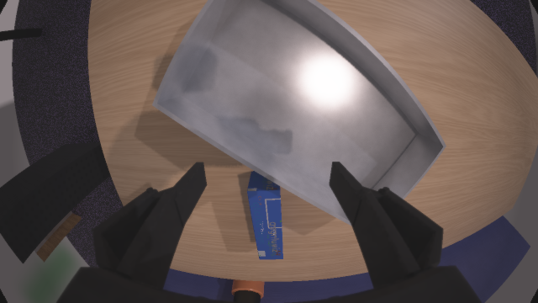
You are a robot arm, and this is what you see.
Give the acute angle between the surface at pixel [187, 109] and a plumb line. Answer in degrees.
0°.
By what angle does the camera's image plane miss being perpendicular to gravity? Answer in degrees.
23°.
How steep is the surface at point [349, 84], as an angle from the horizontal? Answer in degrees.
0°.
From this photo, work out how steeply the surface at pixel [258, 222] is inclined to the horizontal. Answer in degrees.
0°.
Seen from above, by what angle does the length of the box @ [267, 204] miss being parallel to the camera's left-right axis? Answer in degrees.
86°.
